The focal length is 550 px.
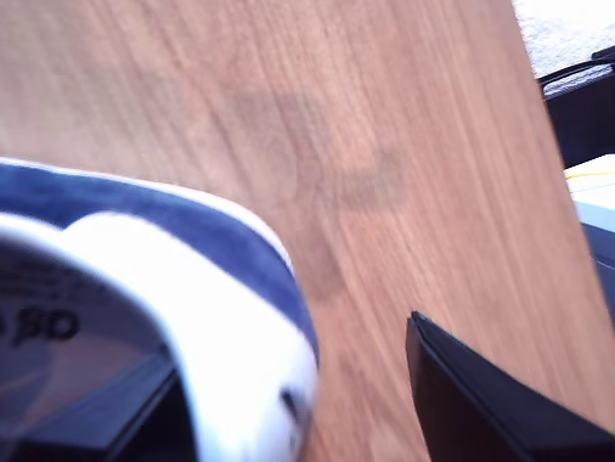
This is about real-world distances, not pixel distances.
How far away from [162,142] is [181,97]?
16 millimetres

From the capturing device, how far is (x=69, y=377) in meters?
0.161

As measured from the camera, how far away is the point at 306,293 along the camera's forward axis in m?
0.189

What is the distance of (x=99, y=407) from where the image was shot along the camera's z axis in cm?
8.8

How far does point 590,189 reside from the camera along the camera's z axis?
552 millimetres

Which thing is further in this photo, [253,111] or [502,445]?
[253,111]

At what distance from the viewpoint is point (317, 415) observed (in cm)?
19.7

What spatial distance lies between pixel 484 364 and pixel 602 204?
47.3 cm

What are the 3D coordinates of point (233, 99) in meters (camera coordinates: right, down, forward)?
(-0.024, -0.043, 0.177)

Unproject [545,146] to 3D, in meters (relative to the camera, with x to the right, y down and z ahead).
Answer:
(0.080, -0.028, 0.186)

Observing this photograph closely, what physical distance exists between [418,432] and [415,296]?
0.164 feet

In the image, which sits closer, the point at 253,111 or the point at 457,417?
the point at 457,417

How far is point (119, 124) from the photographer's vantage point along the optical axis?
0.176 meters

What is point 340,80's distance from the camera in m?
0.178

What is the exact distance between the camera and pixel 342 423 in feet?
0.649

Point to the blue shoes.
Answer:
(186, 236)

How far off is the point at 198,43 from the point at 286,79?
0.098 ft
